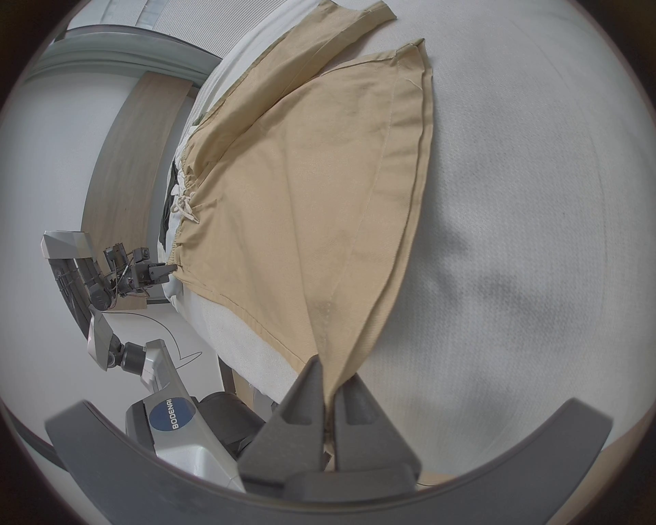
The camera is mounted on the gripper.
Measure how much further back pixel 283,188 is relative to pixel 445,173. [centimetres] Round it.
Approx. 7 centimetres
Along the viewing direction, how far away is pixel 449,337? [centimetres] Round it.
Approx. 8 centimetres
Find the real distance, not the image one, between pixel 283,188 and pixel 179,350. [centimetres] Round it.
Approx. 135 centimetres
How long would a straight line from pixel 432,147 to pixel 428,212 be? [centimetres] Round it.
Approx. 4 centimetres
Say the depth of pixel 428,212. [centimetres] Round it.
Approx. 8 centimetres
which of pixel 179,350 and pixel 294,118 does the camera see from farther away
Pixel 179,350
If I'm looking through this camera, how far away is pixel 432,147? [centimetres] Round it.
Approx. 8 centimetres
